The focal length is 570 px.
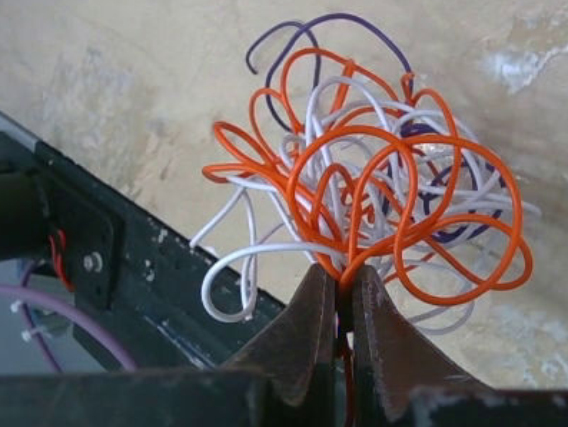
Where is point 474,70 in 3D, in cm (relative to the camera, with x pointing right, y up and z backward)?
(7.1, 5.3, -20.2)

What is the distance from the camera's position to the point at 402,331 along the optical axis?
0.095 meters

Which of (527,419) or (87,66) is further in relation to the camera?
(87,66)

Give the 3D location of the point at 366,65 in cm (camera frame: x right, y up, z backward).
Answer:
(3.5, 6.3, -23.6)

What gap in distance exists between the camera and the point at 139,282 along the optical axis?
1.243 ft

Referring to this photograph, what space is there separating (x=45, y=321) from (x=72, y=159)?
14.5cm

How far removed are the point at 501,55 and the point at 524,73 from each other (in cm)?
1.1

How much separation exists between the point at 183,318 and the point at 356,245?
0.763ft

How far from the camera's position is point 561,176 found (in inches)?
7.28

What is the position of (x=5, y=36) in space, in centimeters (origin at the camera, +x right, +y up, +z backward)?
(-22.2, 14.2, -47.6)

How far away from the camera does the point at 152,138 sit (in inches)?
13.86

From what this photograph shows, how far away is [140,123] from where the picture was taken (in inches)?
14.11

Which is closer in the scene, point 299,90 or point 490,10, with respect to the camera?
point 490,10

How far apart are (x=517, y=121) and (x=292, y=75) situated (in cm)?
11.2

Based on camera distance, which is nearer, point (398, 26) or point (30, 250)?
point (398, 26)

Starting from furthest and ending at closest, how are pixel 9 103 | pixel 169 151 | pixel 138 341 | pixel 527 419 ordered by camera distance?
pixel 9 103, pixel 138 341, pixel 169 151, pixel 527 419

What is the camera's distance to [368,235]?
6.14 inches

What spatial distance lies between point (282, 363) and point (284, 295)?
0.685 feet

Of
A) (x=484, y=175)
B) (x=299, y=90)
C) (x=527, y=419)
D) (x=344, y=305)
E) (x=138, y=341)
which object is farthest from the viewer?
(x=138, y=341)

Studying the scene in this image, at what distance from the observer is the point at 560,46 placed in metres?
0.179

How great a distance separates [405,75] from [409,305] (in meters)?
0.097

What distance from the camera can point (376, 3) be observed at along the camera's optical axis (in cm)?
22.8

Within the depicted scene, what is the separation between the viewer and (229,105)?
30.0 cm
